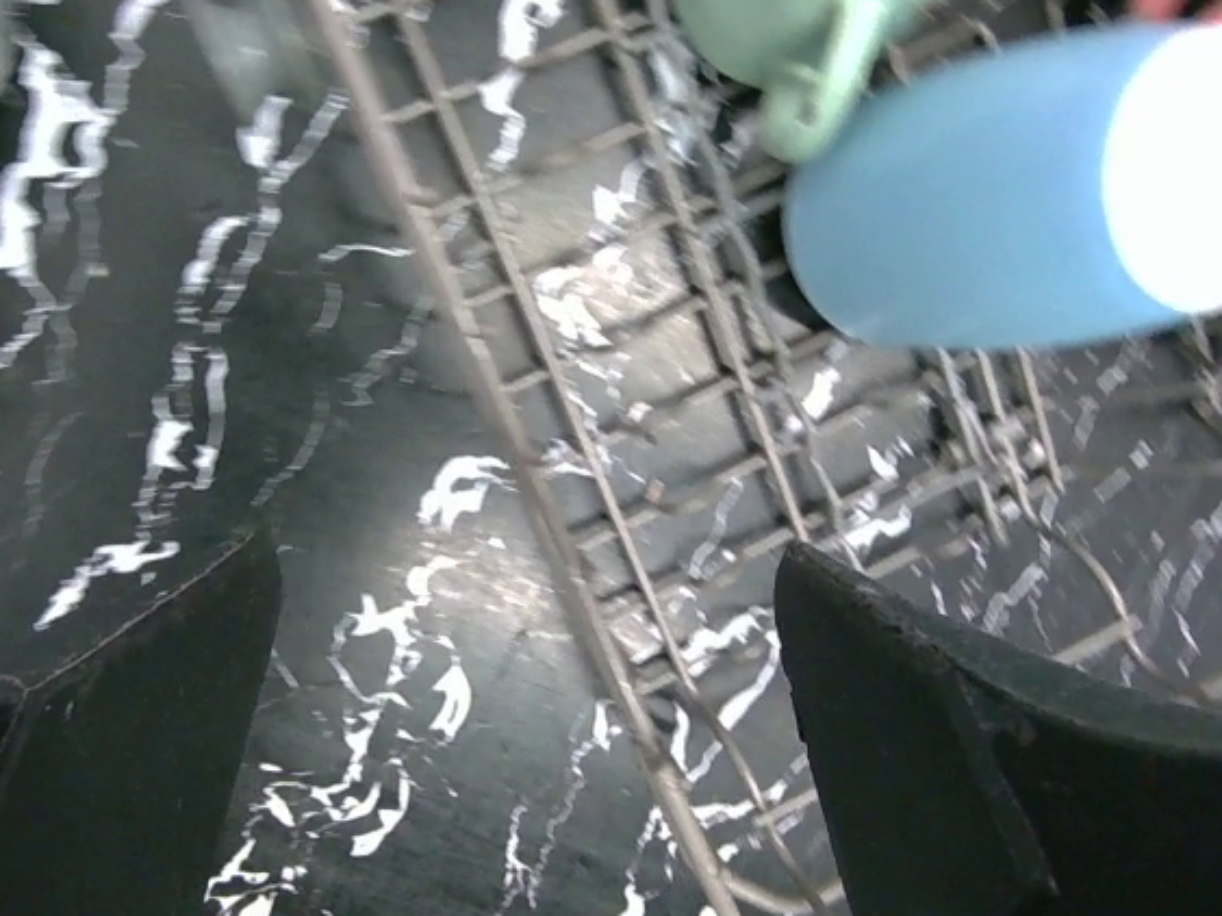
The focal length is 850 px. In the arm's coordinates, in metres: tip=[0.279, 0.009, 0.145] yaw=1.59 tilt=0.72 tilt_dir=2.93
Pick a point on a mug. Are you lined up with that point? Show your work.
Mug: at (1034, 196)
Spot straight below the gripper: (454, 435)
Gap right in the picture ≈ 0.117 m
Gap up in the picture ≈ 0.066 m
Picture right, in the arm's axes = (cos(yaw), sin(yaw)) = (cos(1.59), sin(1.59)) = (-0.019, 1.000)
Picture up, in the arm's axes = (-sin(yaw), cos(yaw)) = (-1.000, -0.019)
Move = gap right × picture right + gap up × picture up = 0.117 × (-0.019, 1.000) + 0.066 × (-1.000, -0.019) = (-0.068, 0.116) m
New position = tip + move = (0.279, 0.009) + (-0.068, 0.116) = (0.211, 0.125) m
Distance to move = √((-0.068)² + 0.116²) = 0.134 m
Lined up (within 0.02 m)? 0.134 ≥ 0.02, so no
